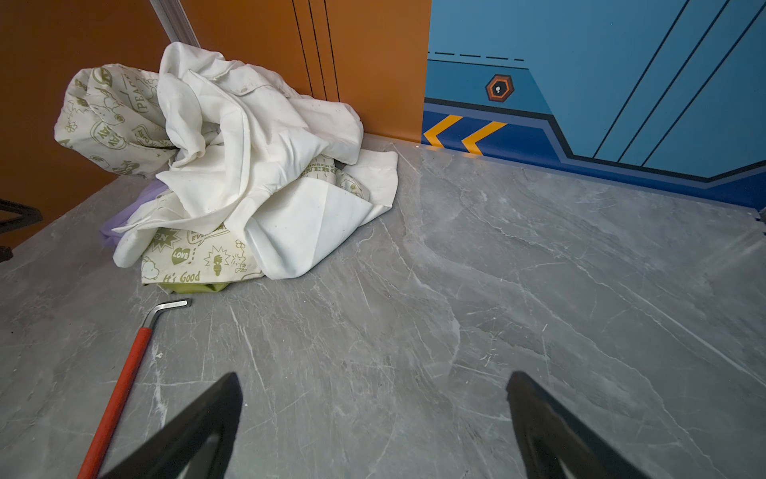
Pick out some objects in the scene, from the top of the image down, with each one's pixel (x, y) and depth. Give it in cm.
1. green patterned cloth: [111, 115], 35.2 cm
2. white cloth: [244, 137], 37.9 cm
3. green patterned cloth: [322, 167], 43.5 cm
4. green patterned cloth: [173, 256], 36.9 cm
5. red-handled metal hex wrench: [92, 462], 26.2 cm

